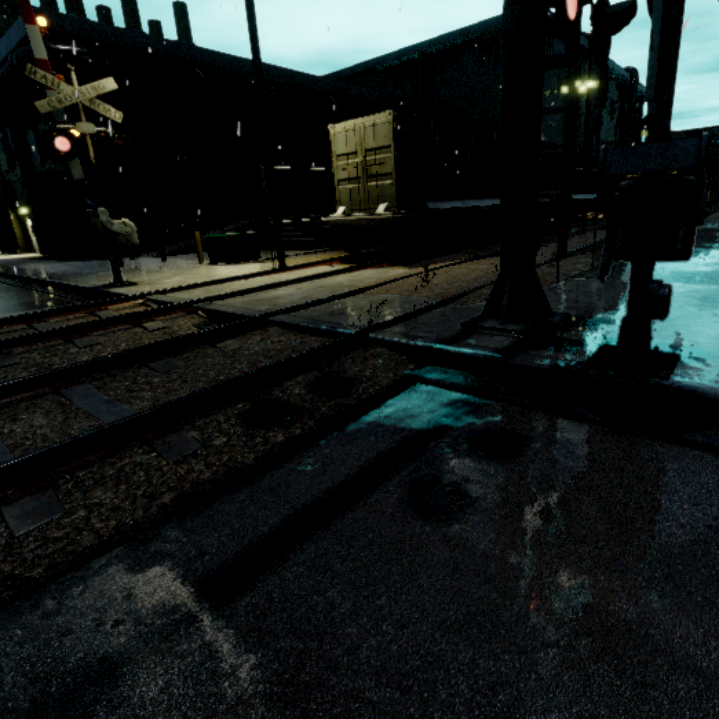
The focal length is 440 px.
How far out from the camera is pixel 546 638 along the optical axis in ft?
6.33

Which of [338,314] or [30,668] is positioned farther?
[338,314]

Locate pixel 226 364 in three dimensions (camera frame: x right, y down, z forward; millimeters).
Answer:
(-1620, 47, 5526)

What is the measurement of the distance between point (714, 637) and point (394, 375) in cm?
337

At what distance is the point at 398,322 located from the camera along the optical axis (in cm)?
620

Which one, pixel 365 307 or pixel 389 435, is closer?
pixel 389 435

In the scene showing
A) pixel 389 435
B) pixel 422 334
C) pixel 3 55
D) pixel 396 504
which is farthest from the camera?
pixel 3 55

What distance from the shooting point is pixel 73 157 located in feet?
35.0

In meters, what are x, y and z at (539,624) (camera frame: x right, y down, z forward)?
(0.81, 1.19, 1.99)

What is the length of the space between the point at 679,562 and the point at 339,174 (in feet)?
44.4

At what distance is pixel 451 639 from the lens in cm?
197

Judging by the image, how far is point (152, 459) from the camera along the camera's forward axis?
3.50m

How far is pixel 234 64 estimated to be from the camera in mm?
25527

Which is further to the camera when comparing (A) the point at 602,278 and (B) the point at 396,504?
(A) the point at 602,278

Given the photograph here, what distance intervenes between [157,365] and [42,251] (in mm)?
30933

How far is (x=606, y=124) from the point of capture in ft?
165

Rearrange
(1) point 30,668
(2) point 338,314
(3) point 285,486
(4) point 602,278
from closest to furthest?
(1) point 30,668, (3) point 285,486, (4) point 602,278, (2) point 338,314

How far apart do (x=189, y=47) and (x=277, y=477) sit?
28.2 m

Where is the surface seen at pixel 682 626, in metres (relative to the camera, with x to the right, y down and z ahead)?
(1.42, 1.17, 1.91)

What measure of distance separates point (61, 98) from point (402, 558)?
12.8 meters

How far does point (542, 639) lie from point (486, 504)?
0.92 meters

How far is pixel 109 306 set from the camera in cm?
945

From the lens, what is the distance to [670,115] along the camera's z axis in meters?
3.32
